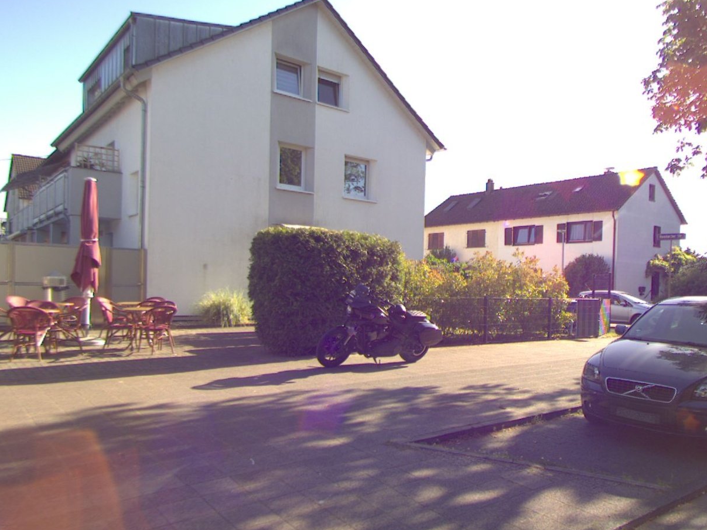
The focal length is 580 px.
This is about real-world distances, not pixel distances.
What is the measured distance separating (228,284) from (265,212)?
2.38 meters

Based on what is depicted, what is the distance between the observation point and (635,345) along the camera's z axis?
19.6 ft

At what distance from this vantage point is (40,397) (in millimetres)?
6599

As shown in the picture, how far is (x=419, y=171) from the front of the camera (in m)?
21.5

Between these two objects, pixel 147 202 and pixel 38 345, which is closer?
pixel 38 345

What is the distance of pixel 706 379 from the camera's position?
5.09m

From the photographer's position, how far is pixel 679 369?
5.24m

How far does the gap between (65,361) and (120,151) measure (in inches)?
420

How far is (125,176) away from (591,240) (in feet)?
89.9

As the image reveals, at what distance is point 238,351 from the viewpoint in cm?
1043

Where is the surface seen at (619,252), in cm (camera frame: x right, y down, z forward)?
(1574, -73, 3345)

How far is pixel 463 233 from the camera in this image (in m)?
43.7

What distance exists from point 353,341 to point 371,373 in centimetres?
81

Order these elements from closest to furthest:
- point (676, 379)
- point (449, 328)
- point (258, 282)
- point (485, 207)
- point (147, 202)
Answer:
1. point (676, 379)
2. point (258, 282)
3. point (449, 328)
4. point (147, 202)
5. point (485, 207)

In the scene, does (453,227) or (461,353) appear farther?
(453,227)

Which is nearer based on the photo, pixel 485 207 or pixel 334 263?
pixel 334 263

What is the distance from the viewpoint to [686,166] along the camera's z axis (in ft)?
40.6

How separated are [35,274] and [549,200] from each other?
32.2m

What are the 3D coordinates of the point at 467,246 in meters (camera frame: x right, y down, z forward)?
(8.62, -1.37, 43.34)

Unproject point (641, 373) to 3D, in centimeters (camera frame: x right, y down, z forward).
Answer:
(278, 101, 540)

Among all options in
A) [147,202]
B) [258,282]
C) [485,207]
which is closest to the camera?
[258,282]

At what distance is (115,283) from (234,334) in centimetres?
663

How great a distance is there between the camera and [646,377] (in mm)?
5285
